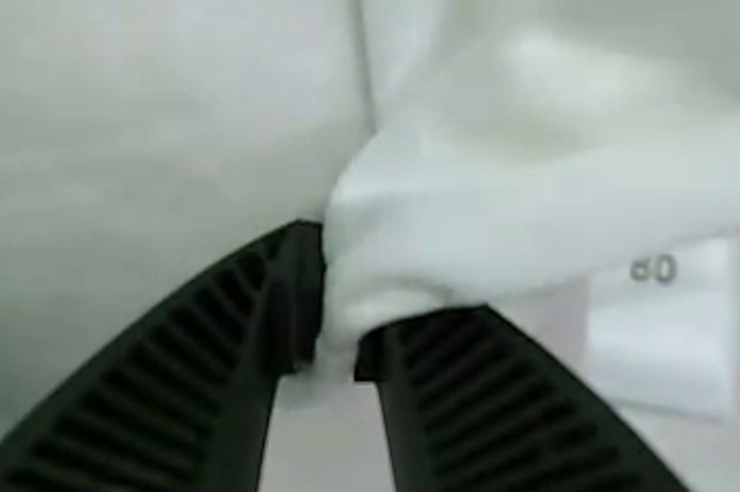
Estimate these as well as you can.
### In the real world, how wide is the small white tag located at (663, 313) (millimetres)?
~19 mm

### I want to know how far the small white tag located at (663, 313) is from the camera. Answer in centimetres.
~12.1 cm

